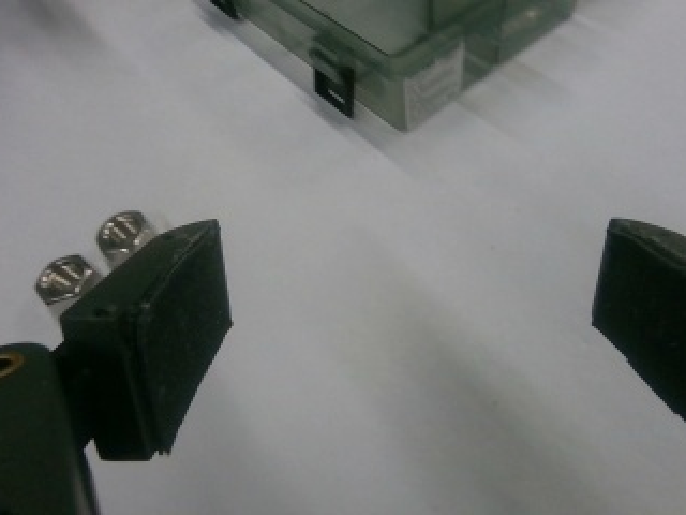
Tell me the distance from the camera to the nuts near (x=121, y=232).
Roughly 7.7 inches
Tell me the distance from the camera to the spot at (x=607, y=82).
Roughly 8.3 inches
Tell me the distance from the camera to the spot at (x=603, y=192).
Roughly 7.1 inches
